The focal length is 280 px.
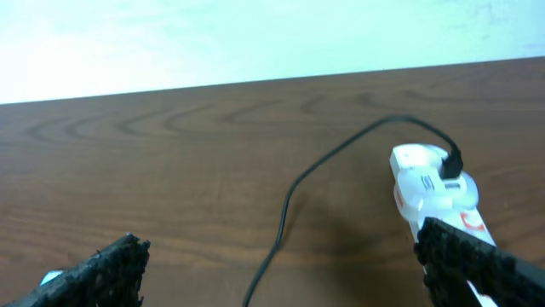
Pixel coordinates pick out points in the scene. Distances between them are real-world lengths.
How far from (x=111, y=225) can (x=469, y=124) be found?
0.511 m

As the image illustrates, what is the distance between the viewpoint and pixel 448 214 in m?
0.265

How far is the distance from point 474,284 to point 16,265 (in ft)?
1.516

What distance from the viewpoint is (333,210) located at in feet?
1.083

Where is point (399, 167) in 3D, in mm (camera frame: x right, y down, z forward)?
(151, 18, 321)

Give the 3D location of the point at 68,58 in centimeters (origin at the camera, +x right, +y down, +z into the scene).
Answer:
(-38.5, -17.9, 52.2)

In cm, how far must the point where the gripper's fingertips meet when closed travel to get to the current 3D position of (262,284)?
21.4

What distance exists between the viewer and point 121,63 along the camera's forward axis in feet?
1.713

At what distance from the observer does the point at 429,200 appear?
26.0cm

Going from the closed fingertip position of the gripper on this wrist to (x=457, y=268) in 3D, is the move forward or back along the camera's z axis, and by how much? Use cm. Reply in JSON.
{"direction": "back", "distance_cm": 2.2}

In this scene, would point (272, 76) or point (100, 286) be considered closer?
point (100, 286)

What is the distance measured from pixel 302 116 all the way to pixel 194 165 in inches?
7.37

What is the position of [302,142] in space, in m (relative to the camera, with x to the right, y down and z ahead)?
(0.048, -0.014, 0.412)

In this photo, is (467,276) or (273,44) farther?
(273,44)

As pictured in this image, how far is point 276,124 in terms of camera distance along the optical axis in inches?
17.61

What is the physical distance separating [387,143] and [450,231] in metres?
0.332

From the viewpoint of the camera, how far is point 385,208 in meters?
0.323

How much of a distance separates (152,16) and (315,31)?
272mm

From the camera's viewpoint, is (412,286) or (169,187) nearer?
(412,286)

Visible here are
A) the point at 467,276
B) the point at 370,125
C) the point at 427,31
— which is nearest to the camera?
the point at 467,276

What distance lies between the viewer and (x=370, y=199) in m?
0.332

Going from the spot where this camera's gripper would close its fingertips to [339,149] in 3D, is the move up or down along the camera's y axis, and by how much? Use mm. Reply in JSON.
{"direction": "up", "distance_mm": 39}

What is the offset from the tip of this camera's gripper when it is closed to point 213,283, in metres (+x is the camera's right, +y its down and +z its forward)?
(-0.060, 0.103, 0.195)

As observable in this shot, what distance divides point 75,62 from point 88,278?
600mm

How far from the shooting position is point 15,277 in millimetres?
325

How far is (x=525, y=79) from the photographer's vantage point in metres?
0.438

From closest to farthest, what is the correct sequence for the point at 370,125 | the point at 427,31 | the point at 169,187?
the point at 169,187 < the point at 370,125 < the point at 427,31
